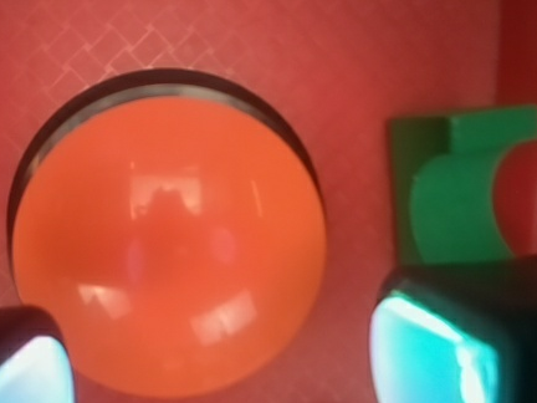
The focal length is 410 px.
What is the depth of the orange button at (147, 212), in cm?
9.8
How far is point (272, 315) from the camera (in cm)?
10.1
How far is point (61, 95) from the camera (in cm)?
11.7
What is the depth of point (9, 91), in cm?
11.4
